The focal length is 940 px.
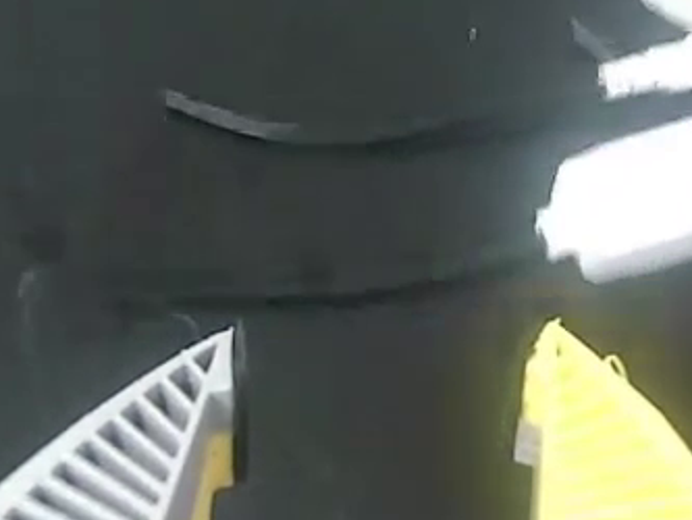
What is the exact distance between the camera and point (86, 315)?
235 millimetres

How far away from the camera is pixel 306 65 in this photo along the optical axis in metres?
0.28

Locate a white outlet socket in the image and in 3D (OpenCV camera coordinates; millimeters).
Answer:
(657,192), at (77, -17, 235)

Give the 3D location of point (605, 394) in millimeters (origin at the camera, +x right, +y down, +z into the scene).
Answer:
(28, 15, 104)

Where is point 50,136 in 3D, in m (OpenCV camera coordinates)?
(-0.082, -0.034, 0.260)

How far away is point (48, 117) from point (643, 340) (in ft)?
0.56

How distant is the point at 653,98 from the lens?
0.27 meters

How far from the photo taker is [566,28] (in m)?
0.29

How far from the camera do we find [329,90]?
272 millimetres

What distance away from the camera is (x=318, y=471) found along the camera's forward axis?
219mm

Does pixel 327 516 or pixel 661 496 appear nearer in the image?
pixel 661 496

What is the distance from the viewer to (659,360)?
0.23 m

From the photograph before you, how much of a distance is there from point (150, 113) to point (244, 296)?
64 mm

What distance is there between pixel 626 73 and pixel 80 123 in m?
0.15

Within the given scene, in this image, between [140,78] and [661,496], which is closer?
[661,496]

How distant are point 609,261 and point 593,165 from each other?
2.5 cm

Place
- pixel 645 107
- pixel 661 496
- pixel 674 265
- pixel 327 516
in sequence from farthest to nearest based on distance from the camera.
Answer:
pixel 645 107 > pixel 674 265 > pixel 327 516 > pixel 661 496

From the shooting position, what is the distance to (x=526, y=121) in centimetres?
27.0
